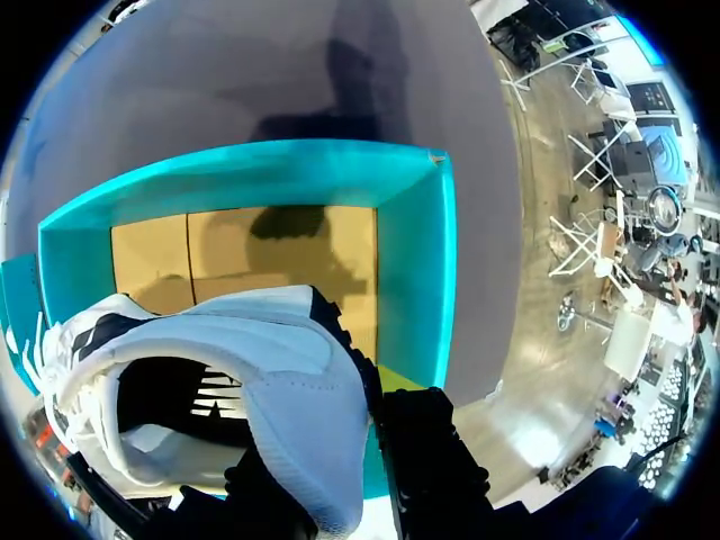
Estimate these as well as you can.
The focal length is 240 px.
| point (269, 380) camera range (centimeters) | 6 |
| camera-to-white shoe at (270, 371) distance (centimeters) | 7 |
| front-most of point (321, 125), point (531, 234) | point (321, 125) |
